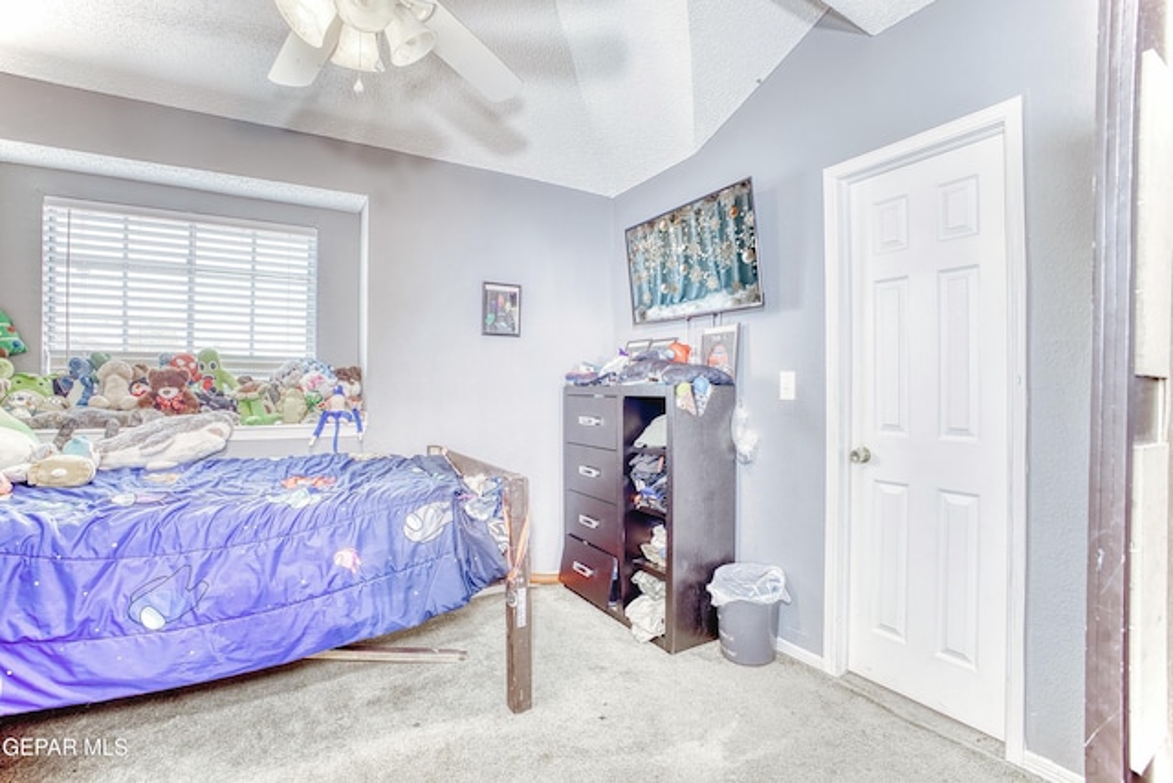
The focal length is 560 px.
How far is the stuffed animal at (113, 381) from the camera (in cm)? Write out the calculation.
Endpoints: (114, 359), (114, 410)
Actual size: about 23.9 cm
Apparent size = 410 - 359 = 51 px
Depth = focal length * actual size / apparent size = 560 * 23.9 / 51 = 262.4 cm
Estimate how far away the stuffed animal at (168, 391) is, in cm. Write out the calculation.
Endpoints: (138, 405), (200, 404)
Actual size: about 30.3 cm
Apparent size = sqrt((200 - 138)^2 + (405 - 404)^2) = 62 px
Depth = focal length * actual size / apparent size = 560 * 30.3 / 62 = 273.7 cm
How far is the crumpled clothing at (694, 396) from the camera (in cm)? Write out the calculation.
Endpoints: (698, 376), (698, 415)
Actual size: about 18.0 cm
Apparent size = 415 - 376 = 39 px
Depth = focal length * actual size / apparent size = 560 * 18.0 / 39 = 258.5 cm
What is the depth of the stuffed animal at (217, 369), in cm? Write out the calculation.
Endpoints: (201, 350), (227, 391)
Actual size: about 25.5 cm
Apparent size = sqrt((227 - 201)^2 + (391 - 350)^2) = 49 px
Depth = focal length * actual size / apparent size = 560 * 25.5 / 49 = 291.4 cm
